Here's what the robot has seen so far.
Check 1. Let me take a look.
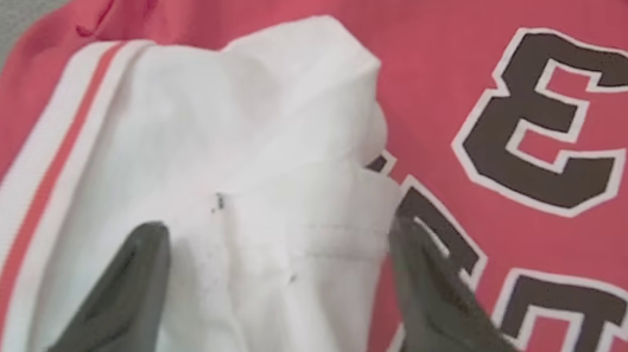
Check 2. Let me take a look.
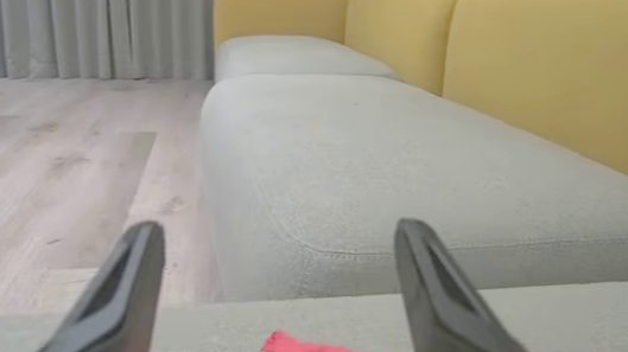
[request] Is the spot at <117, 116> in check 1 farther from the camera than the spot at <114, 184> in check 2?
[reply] No
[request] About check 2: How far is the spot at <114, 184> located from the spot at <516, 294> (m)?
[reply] 1.450
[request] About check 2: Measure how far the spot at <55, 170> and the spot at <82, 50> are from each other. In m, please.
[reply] 1.889
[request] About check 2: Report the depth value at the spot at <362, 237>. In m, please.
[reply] 0.595
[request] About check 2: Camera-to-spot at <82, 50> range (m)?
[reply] 3.397
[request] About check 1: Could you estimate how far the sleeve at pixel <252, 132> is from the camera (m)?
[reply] 0.125
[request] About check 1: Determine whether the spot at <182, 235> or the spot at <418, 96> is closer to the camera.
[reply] spot at <182, 235>
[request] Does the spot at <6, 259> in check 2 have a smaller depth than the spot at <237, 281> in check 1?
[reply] No
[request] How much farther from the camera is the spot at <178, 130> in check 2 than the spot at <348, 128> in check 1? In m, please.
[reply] 2.177
